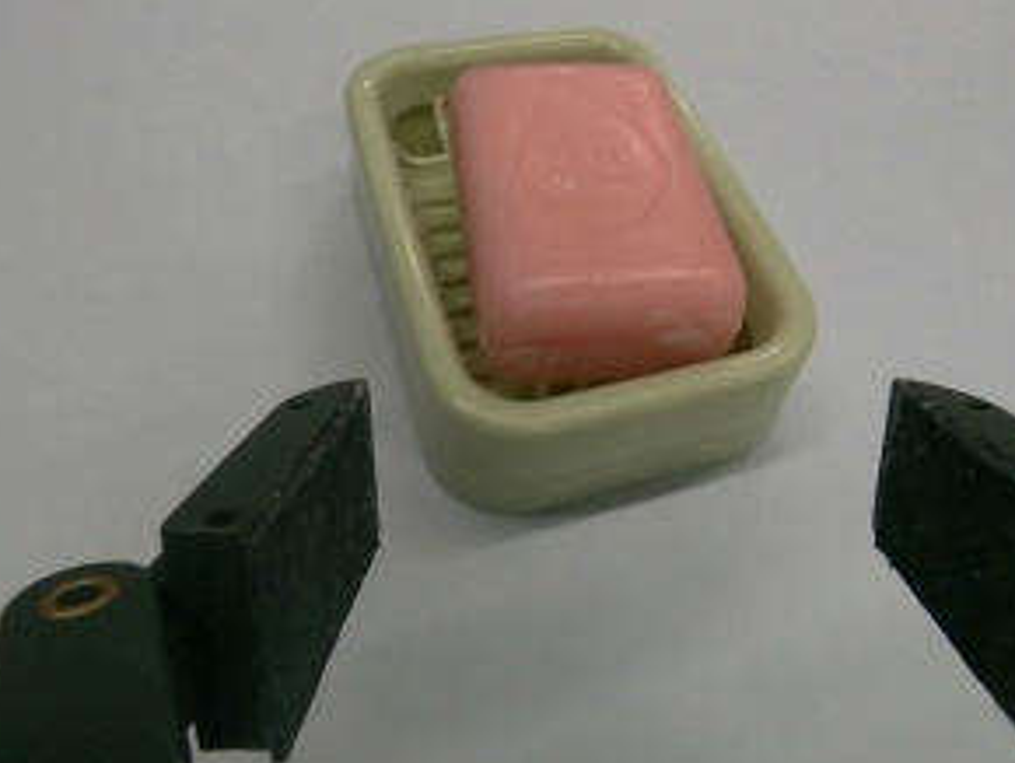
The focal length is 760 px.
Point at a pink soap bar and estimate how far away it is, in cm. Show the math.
Pixel: (603, 271)
Endpoints: (468, 234), (711, 201)
Size in pixels = sqrt((711 - 468)^2 + (234 - 201)^2) = 245 px
Actual size: about 5.1 cm
Depth = focal length * actual size / size in pixels = 760 * 5.1 / 245 = 15.8 cm
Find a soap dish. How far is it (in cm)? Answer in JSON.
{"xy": [537, 446], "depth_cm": 14.4}
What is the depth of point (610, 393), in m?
0.146
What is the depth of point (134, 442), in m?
0.167
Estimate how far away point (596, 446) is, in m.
0.150
